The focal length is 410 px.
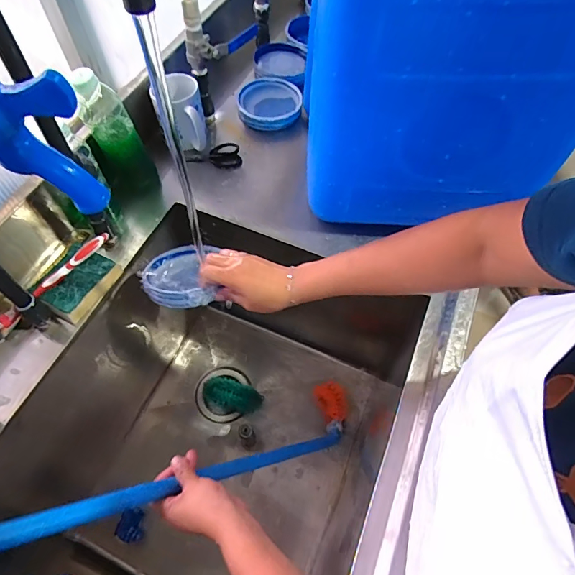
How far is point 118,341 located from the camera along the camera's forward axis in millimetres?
865

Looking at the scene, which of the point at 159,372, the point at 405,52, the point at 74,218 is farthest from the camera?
the point at 159,372

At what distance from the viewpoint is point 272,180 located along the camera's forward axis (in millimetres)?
700

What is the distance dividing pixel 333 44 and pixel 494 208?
8.90 inches

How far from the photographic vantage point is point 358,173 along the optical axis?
52.7 centimetres

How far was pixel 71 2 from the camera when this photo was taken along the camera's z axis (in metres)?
0.583

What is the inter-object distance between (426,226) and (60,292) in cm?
47.4

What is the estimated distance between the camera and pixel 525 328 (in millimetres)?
291

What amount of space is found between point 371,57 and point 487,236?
20.7 centimetres

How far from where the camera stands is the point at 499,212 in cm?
40.1

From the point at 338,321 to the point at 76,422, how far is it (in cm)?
56.9

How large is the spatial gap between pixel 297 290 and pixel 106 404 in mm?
585

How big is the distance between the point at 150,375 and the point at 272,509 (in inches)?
14.99

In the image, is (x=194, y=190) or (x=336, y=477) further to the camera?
(x=336, y=477)

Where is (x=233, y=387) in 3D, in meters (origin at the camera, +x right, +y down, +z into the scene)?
(-0.114, 0.210, 0.858)

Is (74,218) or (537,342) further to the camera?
(74,218)

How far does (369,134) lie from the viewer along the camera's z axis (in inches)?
18.68

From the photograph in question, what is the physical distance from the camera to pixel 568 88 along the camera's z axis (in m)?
0.419

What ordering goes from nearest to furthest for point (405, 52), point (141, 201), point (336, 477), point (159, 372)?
point (405, 52) < point (141, 201) < point (336, 477) < point (159, 372)

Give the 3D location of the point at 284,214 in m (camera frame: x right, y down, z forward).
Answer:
(-0.006, -0.118, 0.657)

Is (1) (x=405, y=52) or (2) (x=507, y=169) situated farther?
(2) (x=507, y=169)

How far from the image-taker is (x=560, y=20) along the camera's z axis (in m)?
0.371

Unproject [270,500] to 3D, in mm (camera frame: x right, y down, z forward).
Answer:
(-32, 398, 764)
